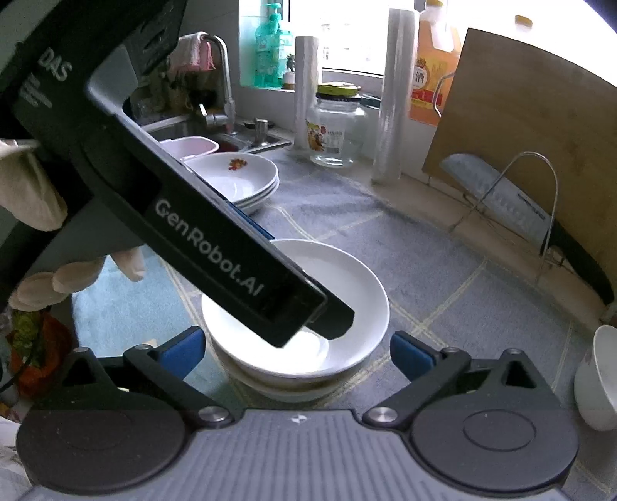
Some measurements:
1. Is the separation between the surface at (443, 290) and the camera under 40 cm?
Yes.
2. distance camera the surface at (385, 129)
40.7 cm.
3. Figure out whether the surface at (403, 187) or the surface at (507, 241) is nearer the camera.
The surface at (507, 241).
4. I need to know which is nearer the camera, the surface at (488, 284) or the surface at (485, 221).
The surface at (488, 284).
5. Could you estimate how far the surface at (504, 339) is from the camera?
22.2 cm.
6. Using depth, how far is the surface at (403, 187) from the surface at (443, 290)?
24.0 cm.
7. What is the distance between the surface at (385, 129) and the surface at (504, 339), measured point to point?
34.8 cm.
